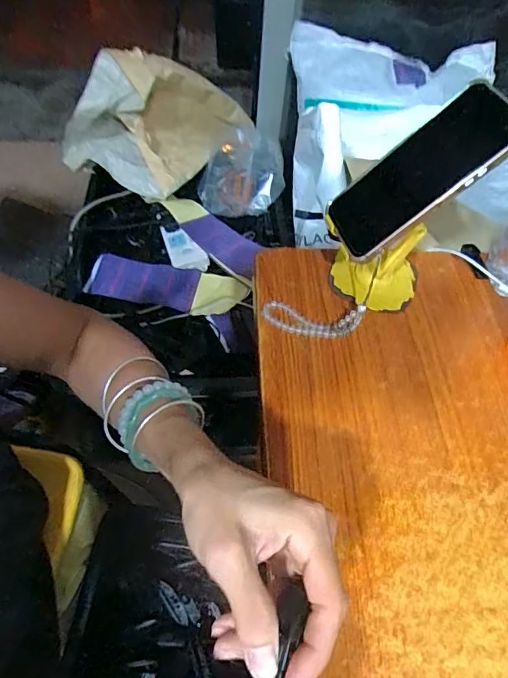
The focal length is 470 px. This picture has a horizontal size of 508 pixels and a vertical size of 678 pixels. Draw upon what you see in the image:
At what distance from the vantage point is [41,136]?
179.8 centimetres

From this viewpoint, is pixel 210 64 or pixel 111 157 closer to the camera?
pixel 111 157

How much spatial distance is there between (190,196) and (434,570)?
0.92 meters

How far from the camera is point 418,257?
530 mm

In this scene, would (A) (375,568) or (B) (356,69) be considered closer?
(A) (375,568)

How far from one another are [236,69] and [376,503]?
2.07 meters

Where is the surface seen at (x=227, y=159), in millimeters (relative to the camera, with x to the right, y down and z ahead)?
(-61, -405, 1057)

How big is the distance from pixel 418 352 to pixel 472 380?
54 mm

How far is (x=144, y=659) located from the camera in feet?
2.05

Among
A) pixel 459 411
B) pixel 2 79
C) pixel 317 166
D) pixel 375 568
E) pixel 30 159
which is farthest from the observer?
pixel 2 79

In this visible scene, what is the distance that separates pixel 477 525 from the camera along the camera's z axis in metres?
0.36

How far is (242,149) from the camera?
1024 millimetres

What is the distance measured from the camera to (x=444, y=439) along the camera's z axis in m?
0.40

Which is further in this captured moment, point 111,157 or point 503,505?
point 111,157

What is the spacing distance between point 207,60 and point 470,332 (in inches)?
81.50

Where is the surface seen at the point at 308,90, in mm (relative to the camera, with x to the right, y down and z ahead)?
(116, -533, 1004)

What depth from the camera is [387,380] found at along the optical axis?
1.435 ft

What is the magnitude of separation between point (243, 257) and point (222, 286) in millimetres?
85

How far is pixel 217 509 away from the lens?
9.19 inches

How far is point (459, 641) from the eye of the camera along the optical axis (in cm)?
31.8

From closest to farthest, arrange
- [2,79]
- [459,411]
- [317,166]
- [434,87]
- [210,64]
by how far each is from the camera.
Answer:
[459,411] → [317,166] → [434,87] → [2,79] → [210,64]

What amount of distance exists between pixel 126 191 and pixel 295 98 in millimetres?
415

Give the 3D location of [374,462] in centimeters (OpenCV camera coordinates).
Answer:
(9.9, 10.2, 38.7)
